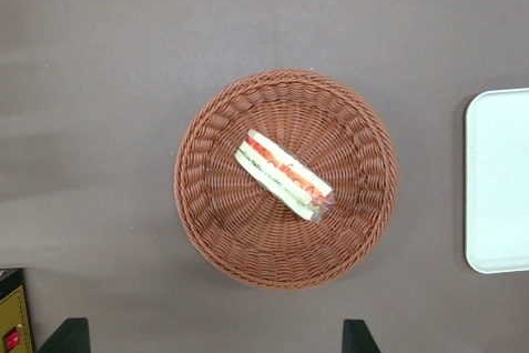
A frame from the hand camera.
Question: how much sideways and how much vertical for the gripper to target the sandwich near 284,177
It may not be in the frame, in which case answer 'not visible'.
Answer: Jog 5.4 cm to the right and 0.6 cm up.

